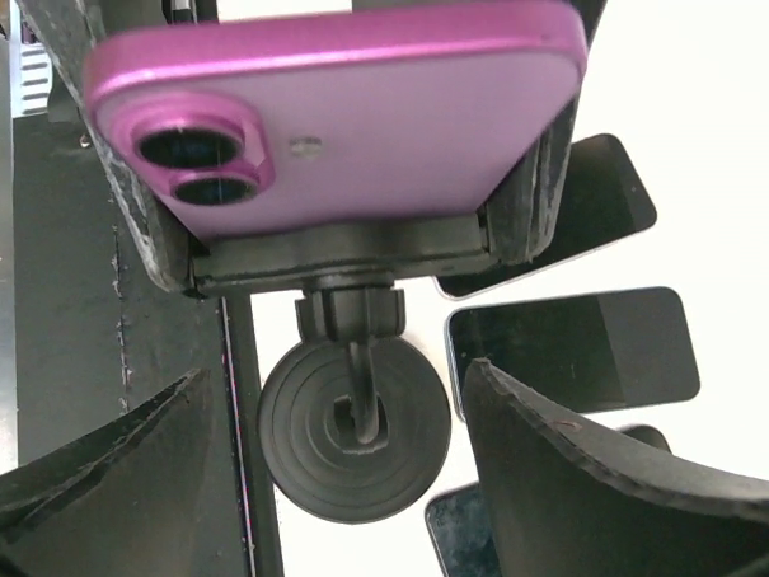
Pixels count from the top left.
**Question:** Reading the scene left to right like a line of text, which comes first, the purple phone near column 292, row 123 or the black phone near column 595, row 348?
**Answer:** the purple phone

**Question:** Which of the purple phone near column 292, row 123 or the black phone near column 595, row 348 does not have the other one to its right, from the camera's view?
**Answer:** the black phone

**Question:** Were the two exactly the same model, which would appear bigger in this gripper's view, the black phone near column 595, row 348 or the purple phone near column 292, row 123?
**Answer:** the purple phone

